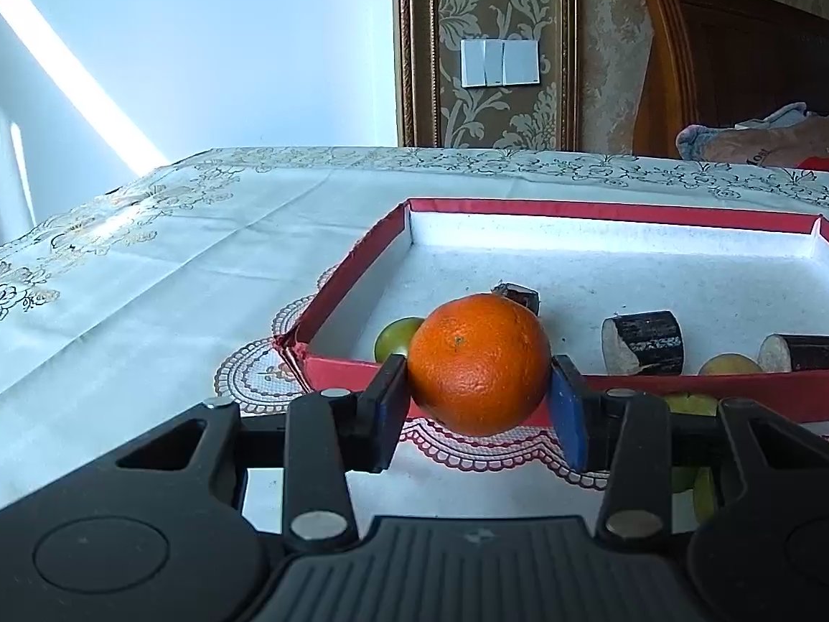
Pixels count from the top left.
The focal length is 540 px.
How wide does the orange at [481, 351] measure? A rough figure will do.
Roughly 4 cm
